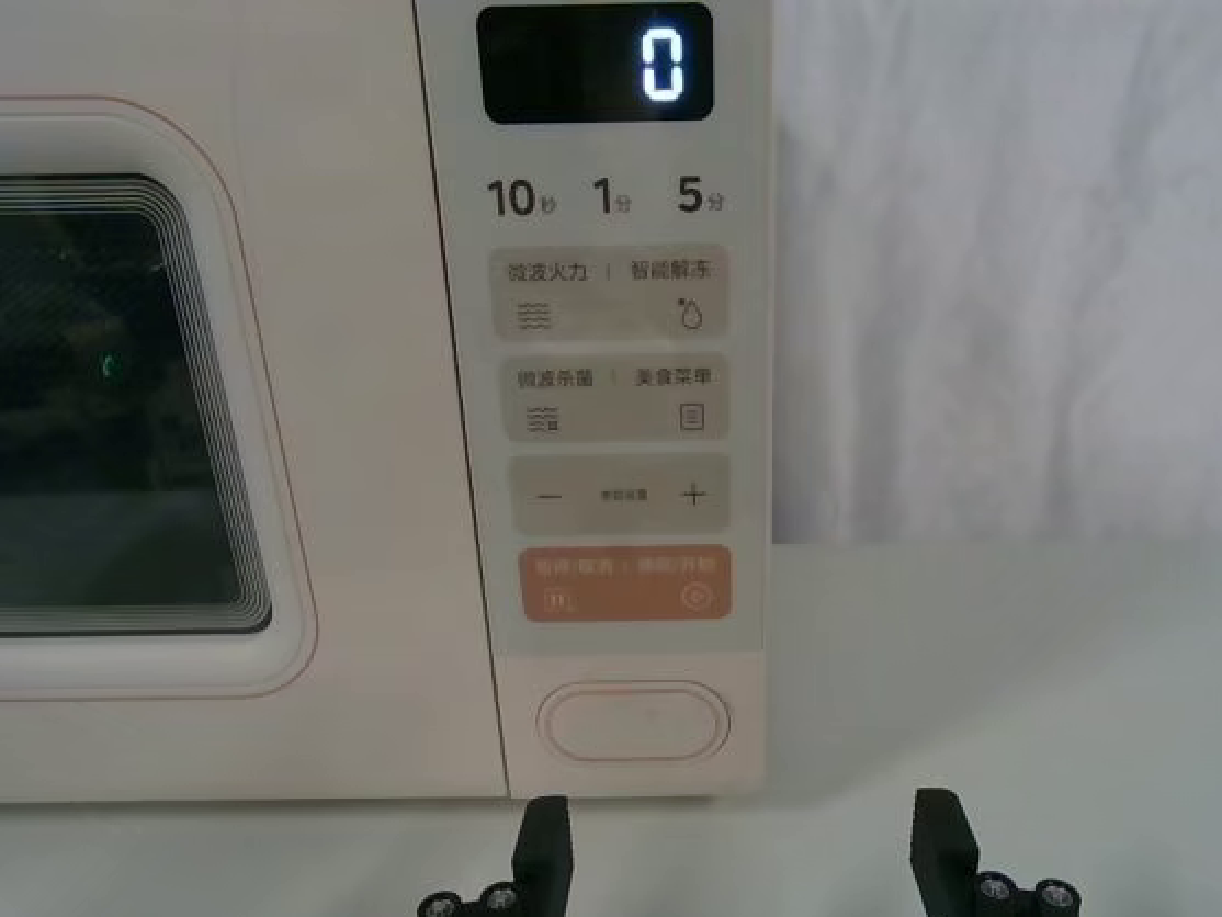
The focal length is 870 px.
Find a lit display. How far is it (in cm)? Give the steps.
Position in the image: (597, 62)
Edges: (479, 66), (712, 61)
Apparent span = sqrt((712 - 479)**2 + (66 - 61)**2) = 233 px
Real span ~ 5.3 cm
Distance = focal length * real span / apparent span = 870 * 5.3 / 233 = 19.8 cm
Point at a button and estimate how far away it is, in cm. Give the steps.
Position in the image: (639, 720)
Edges: (538, 722), (727, 722)
Apparent span = 727 - 538 = 189 px
Real span ~ 5.7 cm
Distance = focal length * real span / apparent span = 870 * 5.7 / 189 = 26.2 cm
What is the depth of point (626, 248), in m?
0.21
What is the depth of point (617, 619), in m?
0.25
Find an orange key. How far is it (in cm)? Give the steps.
Position in the image: (626, 584)
Edges: (520, 585), (731, 581)
Apparent span = sqrt((731 - 520)**2 + (585 - 581)**2) = 211 px
Real span ~ 5.9 cm
Distance = focal length * real span / apparent span = 870 * 5.9 / 211 = 24.3 cm
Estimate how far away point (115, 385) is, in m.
0.23
